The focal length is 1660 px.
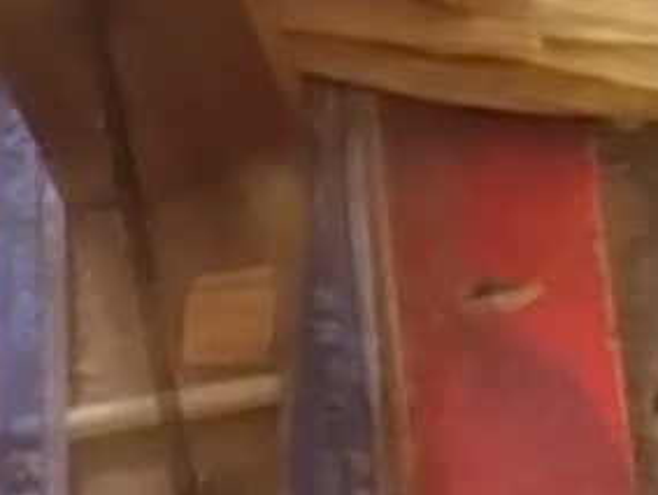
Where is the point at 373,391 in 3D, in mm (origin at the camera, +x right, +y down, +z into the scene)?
(8, 26, 296)

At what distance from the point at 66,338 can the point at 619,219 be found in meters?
0.114

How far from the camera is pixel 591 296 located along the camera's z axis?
32.4 cm

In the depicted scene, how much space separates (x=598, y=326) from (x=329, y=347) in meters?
0.057

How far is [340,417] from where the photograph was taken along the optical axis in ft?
0.966

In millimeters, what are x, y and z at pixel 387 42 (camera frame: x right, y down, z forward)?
(11, -39, 319)

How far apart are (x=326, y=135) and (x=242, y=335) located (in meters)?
0.043

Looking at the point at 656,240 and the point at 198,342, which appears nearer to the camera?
the point at 198,342

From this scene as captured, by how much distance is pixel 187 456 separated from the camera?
29.6 centimetres

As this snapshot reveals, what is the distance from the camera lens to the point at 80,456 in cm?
30.0

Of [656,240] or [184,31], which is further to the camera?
[656,240]

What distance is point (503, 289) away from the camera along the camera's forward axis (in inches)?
12.79

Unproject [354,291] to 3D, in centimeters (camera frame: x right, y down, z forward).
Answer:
(0.5, 0.8, 30.3)

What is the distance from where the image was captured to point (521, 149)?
0.332 m

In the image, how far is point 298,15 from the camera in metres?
0.314

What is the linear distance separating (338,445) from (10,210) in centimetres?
7.8

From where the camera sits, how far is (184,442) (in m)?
0.296

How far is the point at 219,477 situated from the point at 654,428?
0.088m

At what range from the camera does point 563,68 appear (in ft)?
1.068

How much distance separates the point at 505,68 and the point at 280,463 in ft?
0.297

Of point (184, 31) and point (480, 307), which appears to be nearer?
point (184, 31)
